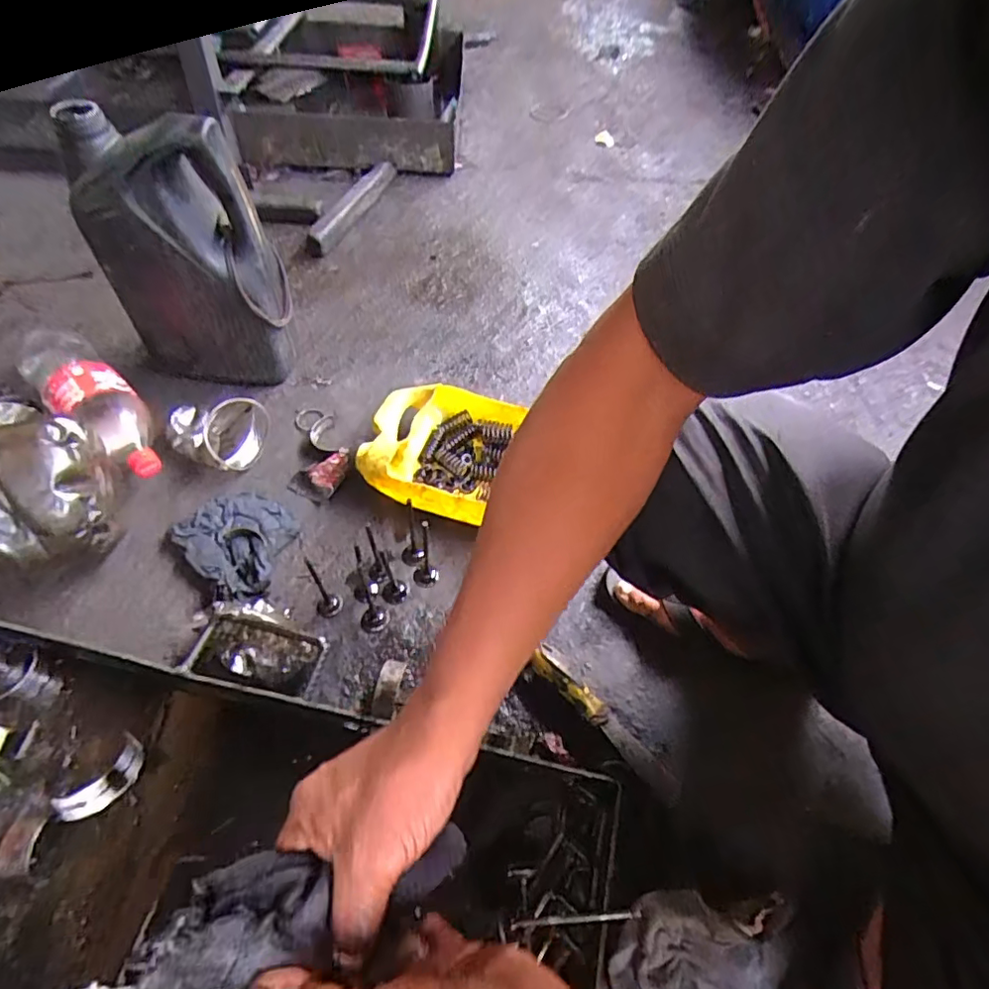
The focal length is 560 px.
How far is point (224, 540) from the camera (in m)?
0.664
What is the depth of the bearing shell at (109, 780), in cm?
51.2
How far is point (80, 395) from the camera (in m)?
0.704
